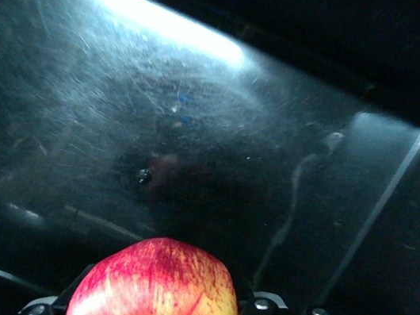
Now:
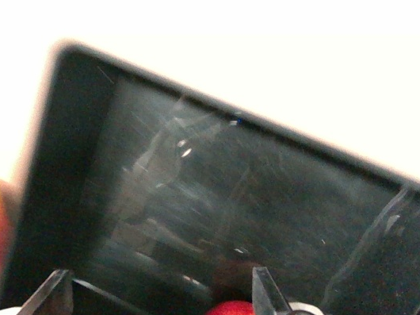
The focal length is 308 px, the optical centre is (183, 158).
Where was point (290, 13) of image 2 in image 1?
out of view
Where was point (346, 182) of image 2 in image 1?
[273, 74]
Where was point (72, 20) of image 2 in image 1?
out of view
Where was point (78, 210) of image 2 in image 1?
out of view
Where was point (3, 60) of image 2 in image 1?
out of view
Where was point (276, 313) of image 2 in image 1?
on the gripper
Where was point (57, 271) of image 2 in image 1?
on the gripper
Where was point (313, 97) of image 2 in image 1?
out of view
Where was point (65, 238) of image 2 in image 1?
out of view
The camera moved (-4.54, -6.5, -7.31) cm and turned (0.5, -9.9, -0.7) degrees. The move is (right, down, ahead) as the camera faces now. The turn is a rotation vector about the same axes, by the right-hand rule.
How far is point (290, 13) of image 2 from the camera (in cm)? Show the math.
Same point in image 1: out of view, so can't triangulate
Estimated depth ≈ 22.4 cm
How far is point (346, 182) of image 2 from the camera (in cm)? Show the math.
Same point in image 1: (273, 74)
Lens distortion: small
Corrected for the turn = (273, 74) rotated by (-0.5, 9.9, 0.7) degrees = (335, 73)
Disparity in y = 73 - 182 = -109 px
Pixels from centre = 73 - 158 = -85 px
Depth = (focal length × move down - pixels from centre × move ahead) / disparity = (308 × (-6.5) - (-85) × (-7.31)) / (-109) = (-2002 - 621.35) / (-109) = -2623.35 / (-109) = 24.1 cm
